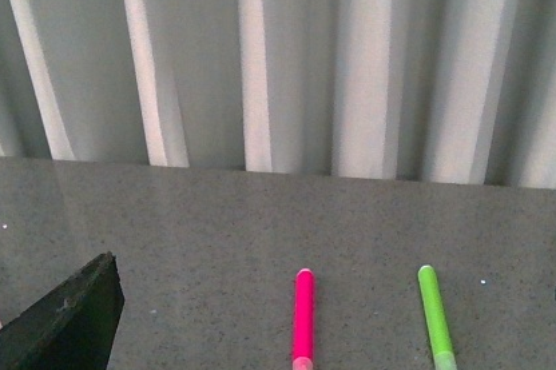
Q: Forward distance along the gripper's pointing direction, fingertips to the green marker? A rough figure will do.
A: The fingertips would draw level with the green marker after a forward move of 21 cm.
Q: Is the tool tip left of the green marker? Answer yes or no.
A: yes
Q: What is the depth gap between the gripper fingertips and the pink pen, along the approach direction only? A rough figure will do.
A: Along the gripper's pointing direction, the pink pen lies ahead of the fingertips by 21 cm.
Q: Based on the hand-eye camera, up or down to aim at the green marker?
A: For the fingers to point right at the green marker, the wrist-cam view says move down.
